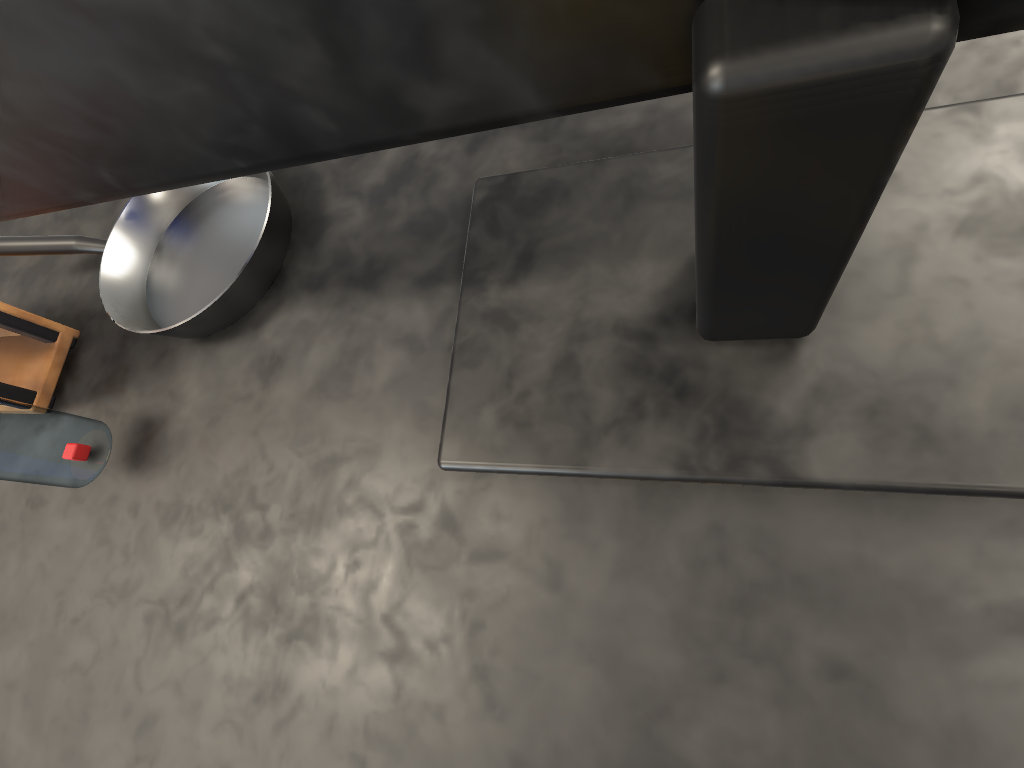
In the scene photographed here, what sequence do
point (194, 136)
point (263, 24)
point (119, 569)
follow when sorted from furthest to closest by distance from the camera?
point (119, 569) → point (194, 136) → point (263, 24)

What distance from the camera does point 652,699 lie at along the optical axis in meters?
0.309

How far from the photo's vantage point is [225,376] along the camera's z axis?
19.87 inches

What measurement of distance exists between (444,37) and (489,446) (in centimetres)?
25.4

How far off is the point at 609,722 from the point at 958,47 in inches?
20.23

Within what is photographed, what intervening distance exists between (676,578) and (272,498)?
0.328m

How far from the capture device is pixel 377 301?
47.2 centimetres

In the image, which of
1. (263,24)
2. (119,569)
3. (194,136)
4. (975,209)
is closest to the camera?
(263,24)

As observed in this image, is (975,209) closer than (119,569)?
Yes

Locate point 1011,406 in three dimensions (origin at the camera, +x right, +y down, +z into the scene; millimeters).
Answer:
(272, 12, 285)

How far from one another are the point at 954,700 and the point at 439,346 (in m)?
0.384

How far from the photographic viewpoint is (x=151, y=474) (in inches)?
19.56

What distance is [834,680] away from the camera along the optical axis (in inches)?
11.21

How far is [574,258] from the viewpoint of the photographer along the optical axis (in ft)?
1.321

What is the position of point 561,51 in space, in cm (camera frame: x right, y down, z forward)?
(1.8, -12.1, 19.0)

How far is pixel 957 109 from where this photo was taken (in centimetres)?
34.3

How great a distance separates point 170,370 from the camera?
533mm

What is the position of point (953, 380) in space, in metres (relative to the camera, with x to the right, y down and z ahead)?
(0.251, -0.002, 0.297)

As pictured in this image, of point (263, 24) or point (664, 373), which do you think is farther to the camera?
point (664, 373)

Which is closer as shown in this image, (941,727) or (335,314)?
(941,727)

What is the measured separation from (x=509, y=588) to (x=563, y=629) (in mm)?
44

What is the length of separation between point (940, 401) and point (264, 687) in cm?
49.0

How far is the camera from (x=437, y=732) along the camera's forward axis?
34.3 cm
